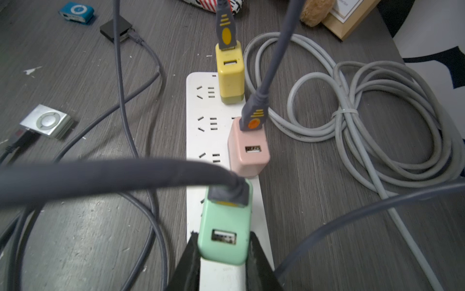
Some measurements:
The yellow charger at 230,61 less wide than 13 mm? No
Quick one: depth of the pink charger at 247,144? It's roughly 133 mm from the lens.
